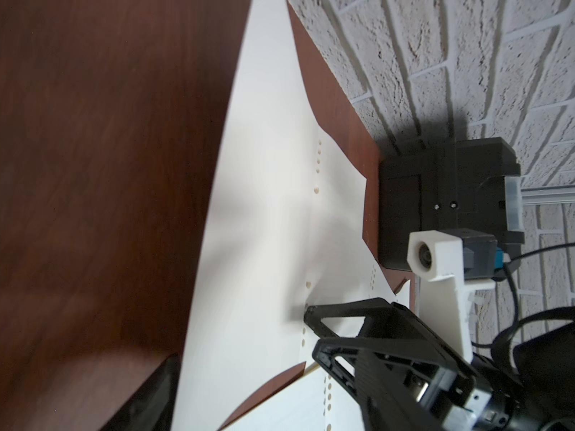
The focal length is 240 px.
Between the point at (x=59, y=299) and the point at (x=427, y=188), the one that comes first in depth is the point at (x=59, y=299).
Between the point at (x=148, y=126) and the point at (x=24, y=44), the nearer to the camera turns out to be the point at (x=24, y=44).
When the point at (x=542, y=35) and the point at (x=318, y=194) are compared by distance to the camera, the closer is the point at (x=318, y=194).
